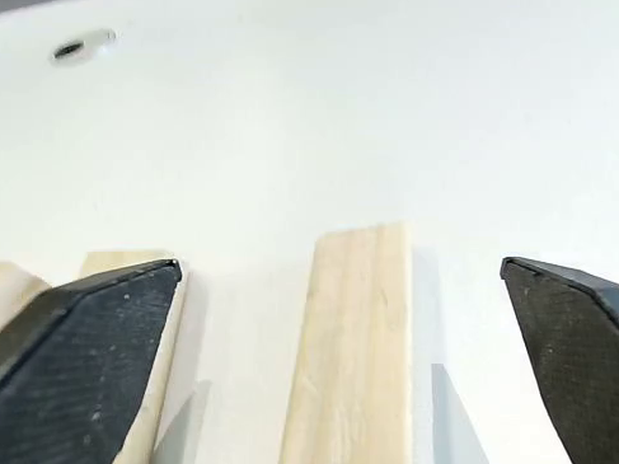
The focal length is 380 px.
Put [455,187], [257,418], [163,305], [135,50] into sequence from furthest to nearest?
[135,50]
[455,187]
[257,418]
[163,305]

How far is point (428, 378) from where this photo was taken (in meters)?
0.127

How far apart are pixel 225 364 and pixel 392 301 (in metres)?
0.067

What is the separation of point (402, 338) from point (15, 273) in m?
0.153

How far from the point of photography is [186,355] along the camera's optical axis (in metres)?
0.150

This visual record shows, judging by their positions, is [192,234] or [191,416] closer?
[191,416]

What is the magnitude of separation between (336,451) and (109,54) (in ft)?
1.162

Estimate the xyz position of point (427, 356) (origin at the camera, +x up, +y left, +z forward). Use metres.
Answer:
(-0.044, -0.042, 0.132)

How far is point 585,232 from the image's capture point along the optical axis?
14.9cm

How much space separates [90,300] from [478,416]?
0.113 m

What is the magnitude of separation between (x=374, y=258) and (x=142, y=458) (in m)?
0.101

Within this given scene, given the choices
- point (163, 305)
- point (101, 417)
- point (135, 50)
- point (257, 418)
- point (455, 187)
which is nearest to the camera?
point (101, 417)

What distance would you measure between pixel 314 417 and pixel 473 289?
7.7 centimetres

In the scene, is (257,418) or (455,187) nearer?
(257,418)

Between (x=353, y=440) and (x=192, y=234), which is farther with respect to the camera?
(x=192, y=234)

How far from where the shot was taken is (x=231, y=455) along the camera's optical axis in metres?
0.123

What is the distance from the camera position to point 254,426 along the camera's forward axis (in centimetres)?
12.8

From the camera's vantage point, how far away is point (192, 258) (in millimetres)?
181

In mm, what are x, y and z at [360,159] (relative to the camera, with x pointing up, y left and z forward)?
(37, -27, 200)

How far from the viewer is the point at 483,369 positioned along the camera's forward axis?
4.93 inches

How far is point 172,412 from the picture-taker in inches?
5.40

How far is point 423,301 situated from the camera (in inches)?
5.68

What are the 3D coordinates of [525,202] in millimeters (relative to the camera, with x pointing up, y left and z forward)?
(13, -93, 163)
